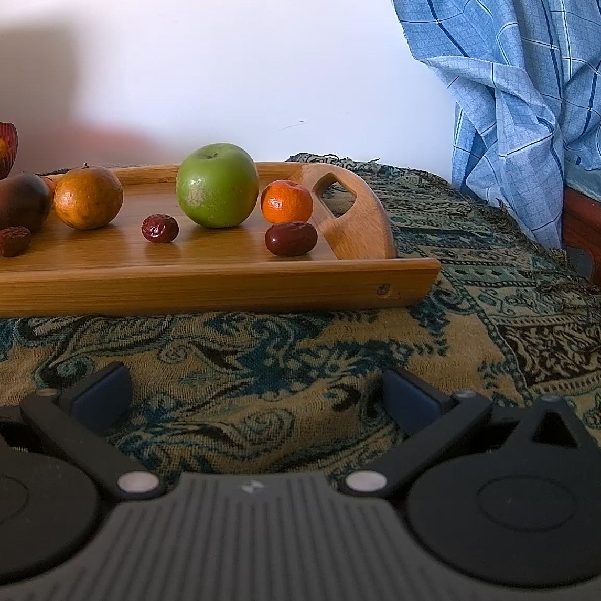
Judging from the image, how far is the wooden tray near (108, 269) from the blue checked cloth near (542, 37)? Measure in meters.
0.790 meters

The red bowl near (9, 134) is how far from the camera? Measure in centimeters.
49.0 centimeters

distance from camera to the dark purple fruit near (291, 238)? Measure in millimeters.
226 millimeters

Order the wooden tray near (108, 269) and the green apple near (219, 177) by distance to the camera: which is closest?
the wooden tray

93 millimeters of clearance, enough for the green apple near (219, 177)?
yes

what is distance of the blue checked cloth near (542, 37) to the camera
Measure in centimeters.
46.3 centimeters

